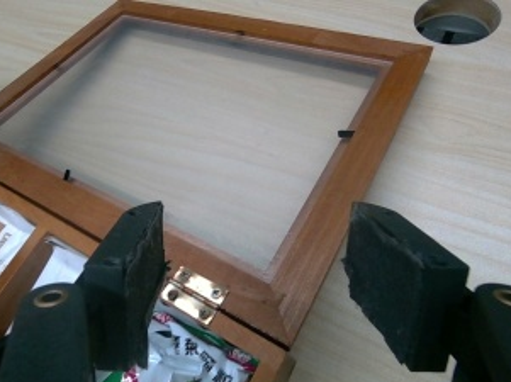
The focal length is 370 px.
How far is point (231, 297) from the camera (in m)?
0.145
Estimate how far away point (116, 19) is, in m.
0.306
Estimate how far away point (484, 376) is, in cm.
6.1
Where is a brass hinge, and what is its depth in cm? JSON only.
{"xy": [192, 292], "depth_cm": 14.7}
